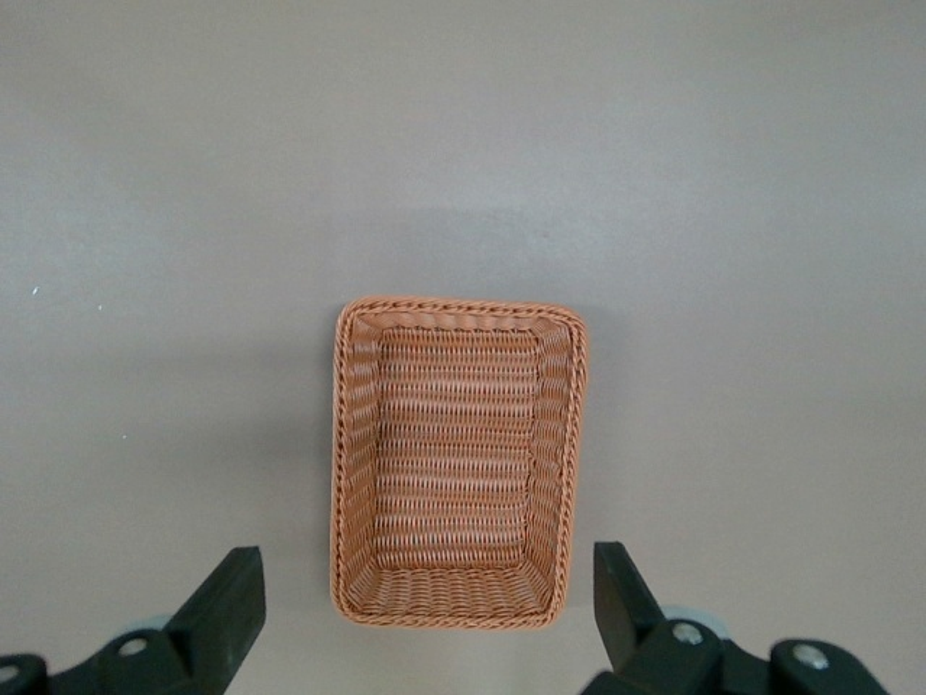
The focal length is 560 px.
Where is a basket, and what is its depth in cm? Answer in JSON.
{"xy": [457, 394], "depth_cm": 60.3}
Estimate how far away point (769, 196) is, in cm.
59.1
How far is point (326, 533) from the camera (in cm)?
62.2
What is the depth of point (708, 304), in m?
0.604
